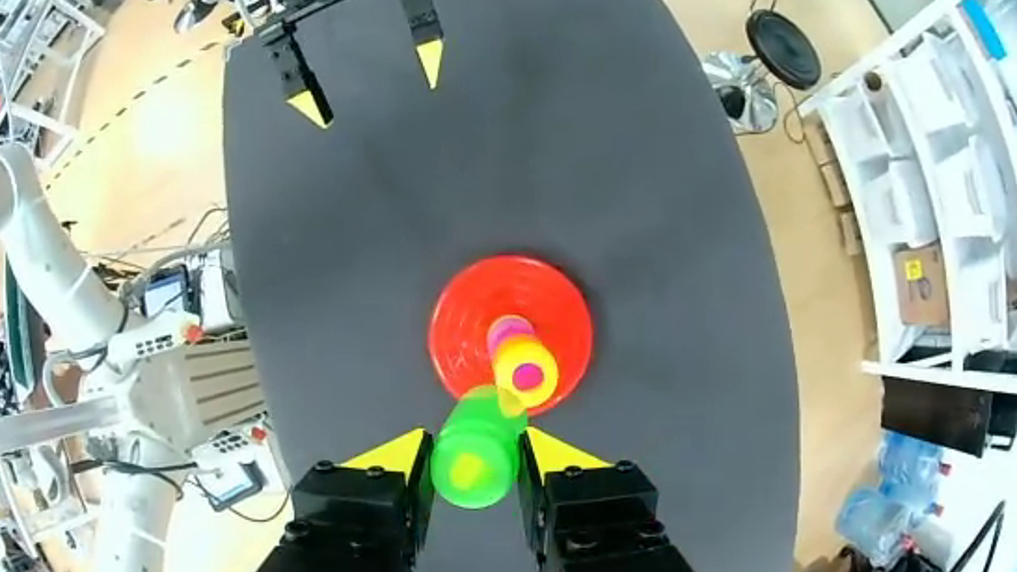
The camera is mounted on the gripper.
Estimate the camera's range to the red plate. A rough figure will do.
16 inches

